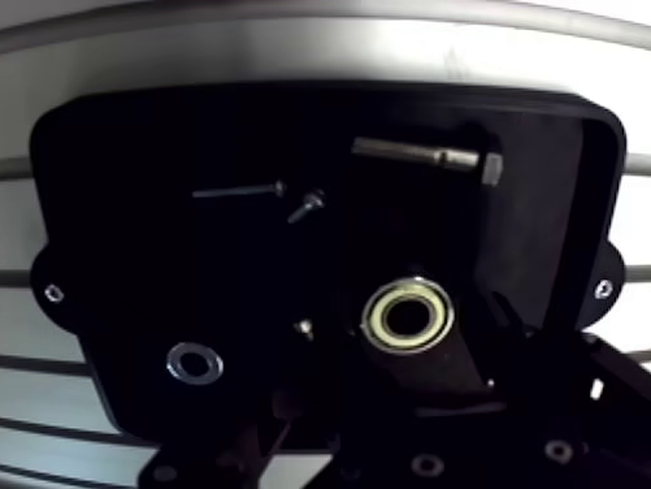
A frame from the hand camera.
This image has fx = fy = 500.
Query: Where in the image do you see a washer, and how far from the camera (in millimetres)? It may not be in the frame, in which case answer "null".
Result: (192,360), 199mm
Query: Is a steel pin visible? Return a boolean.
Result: true
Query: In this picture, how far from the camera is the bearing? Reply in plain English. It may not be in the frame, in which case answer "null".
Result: The estimated depth of the bearing from the camera is 181mm.
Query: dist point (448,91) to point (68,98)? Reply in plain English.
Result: A string stretched from point (448,91) to point (68,98) would measure 129mm.
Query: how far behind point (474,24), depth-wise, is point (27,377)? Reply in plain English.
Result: Point (27,377) is more remote from the camera than point (474,24) by 71mm.
